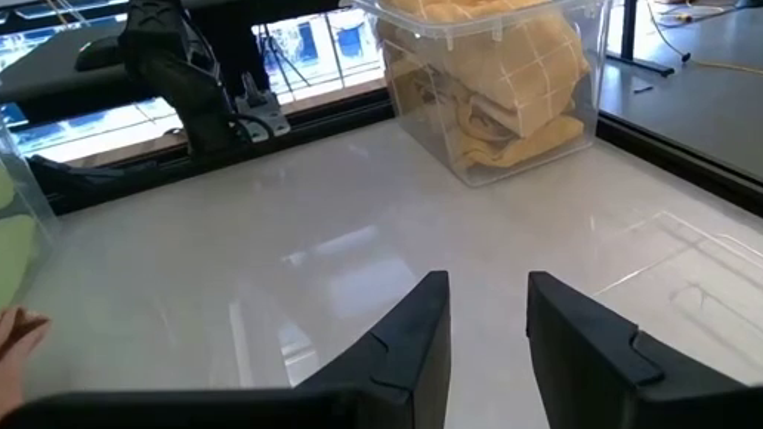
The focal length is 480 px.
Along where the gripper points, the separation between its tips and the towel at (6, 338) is 0.131 m.
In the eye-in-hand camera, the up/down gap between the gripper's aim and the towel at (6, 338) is 0.108 m down.
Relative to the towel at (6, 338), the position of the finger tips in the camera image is higher.
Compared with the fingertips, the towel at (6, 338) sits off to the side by 0.261 m to the left.
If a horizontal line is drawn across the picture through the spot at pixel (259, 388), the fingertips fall above it.
